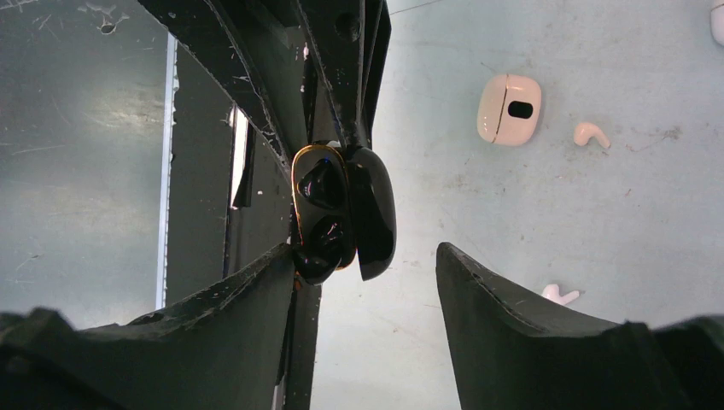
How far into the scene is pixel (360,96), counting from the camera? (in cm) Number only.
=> 12.7
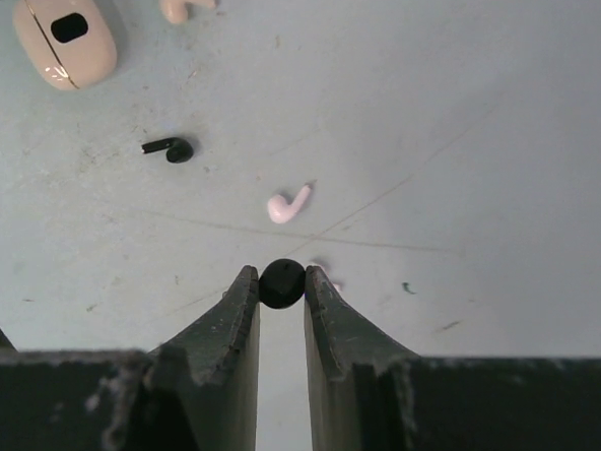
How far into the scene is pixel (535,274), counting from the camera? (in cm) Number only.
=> 33.1
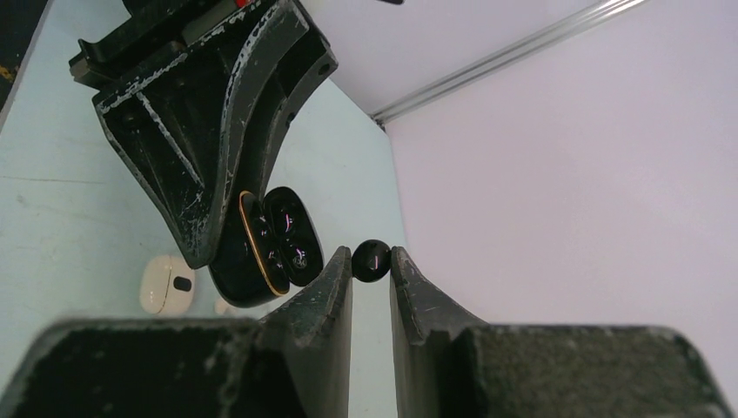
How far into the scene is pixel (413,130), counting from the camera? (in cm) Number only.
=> 97.7
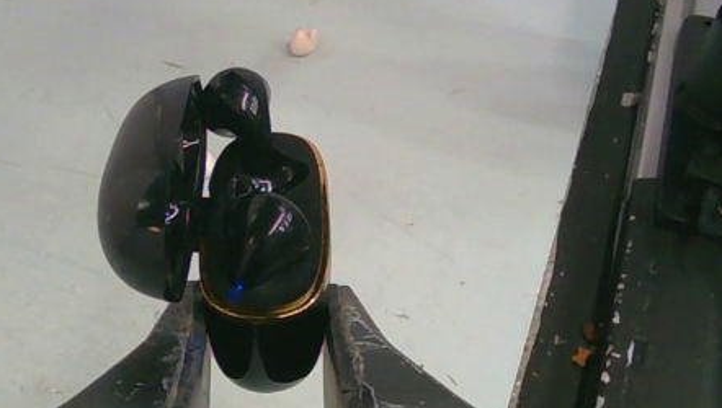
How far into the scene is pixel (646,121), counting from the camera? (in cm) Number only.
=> 43.2
